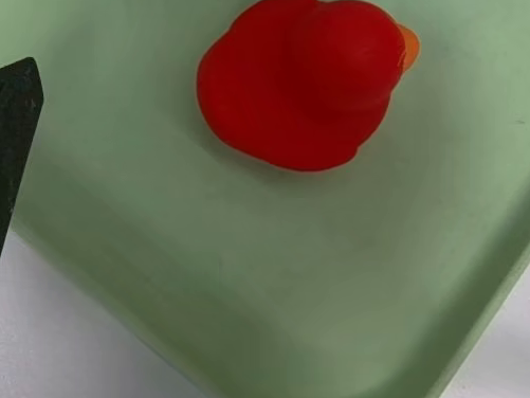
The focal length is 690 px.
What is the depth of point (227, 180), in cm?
18.5
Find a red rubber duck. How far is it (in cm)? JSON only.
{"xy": [308, 60], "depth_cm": 15.8}
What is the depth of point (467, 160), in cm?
19.1
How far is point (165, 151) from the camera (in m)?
0.185
